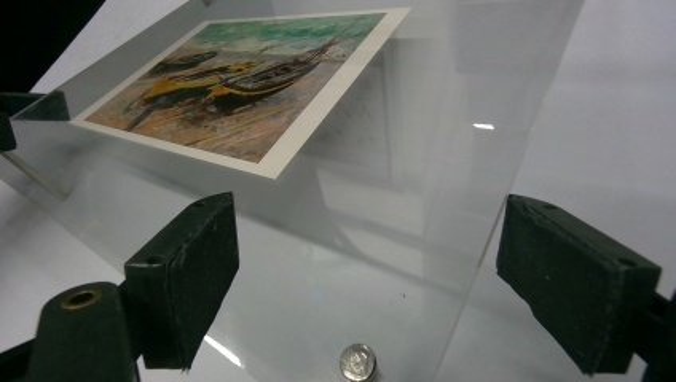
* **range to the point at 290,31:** 21.5 cm
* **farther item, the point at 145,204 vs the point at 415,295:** The point at 145,204
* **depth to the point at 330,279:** 15.7 cm
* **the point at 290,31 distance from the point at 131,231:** 16.6 cm
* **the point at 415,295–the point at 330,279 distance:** 3.9 cm
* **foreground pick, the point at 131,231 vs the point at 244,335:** The point at 244,335
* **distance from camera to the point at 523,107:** 15.7 cm
